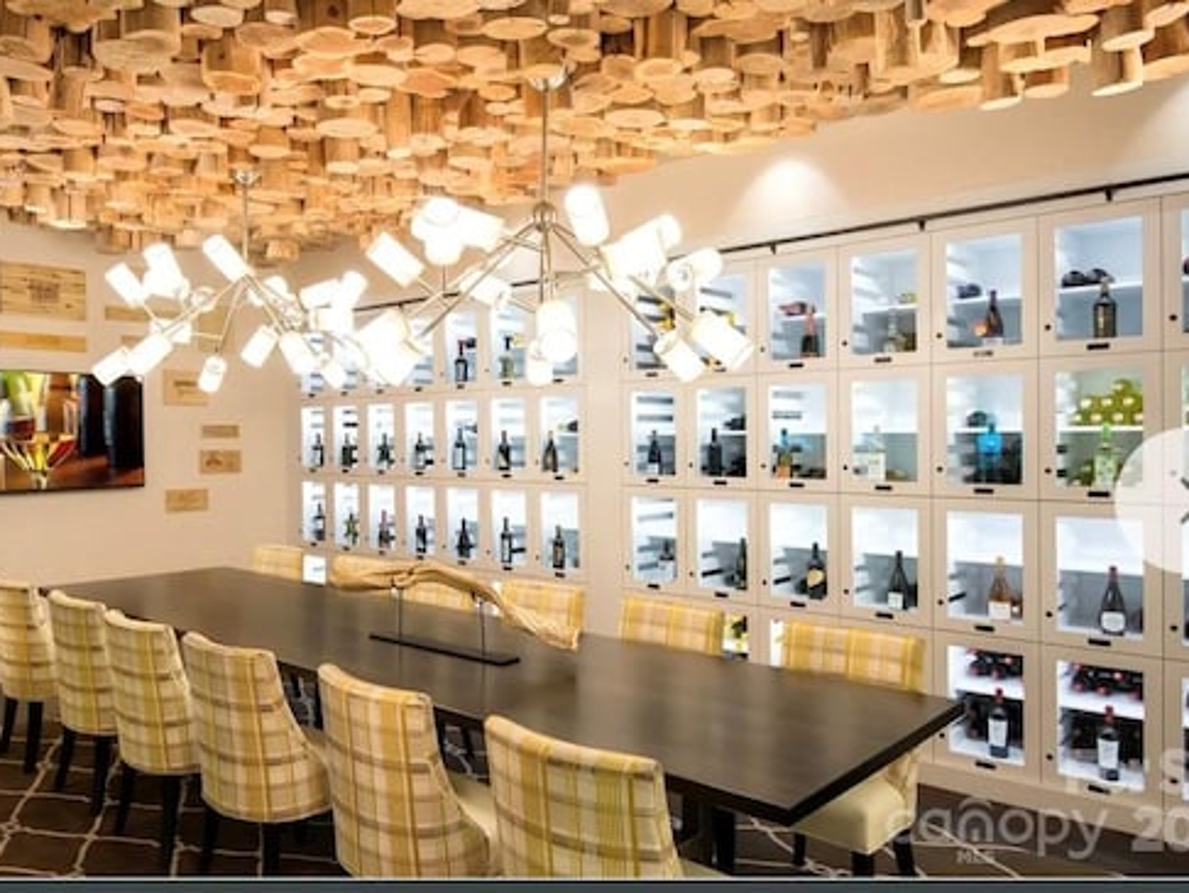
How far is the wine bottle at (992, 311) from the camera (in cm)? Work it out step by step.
Edge pixels: (996, 290), (993, 339)
Physical size ≈ 20.1 cm
Apparent size = sqrt((996 - 993)^2 + (339 - 290)^2) = 49 px
Focal length ≈ 990 px
Depth = focal length * physical size / apparent size = 990 * 20.1 / 49 = 406.1 cm
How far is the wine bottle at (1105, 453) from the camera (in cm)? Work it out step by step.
Edge pixels: (1108, 422), (1103, 491)
Physical size ≈ 26.2 cm
Apparent size = sqrt((1108 - 1103)^2 + (491 - 422)^2) = 69 px
Depth = focal length * physical size / apparent size = 990 * 26.2 / 69 = 375.9 cm
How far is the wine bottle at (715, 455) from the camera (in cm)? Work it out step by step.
Edge pixels: (712, 429), (716, 477)
Physical size ≈ 23.5 cm
Apparent size = sqrt((716 - 712)^2 + (477 - 429)^2) = 48 px
Depth = focal length * physical size / apparent size = 990 * 23.5 / 48 = 484.7 cm
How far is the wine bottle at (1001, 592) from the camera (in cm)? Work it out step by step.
Edge pixels: (1001, 557), (1001, 620)
Physical size ≈ 25.5 cm
Apparent size = 620 - 557 = 63 px
Depth = focal length * physical size / apparent size = 990 * 25.5 / 63 = 400.7 cm
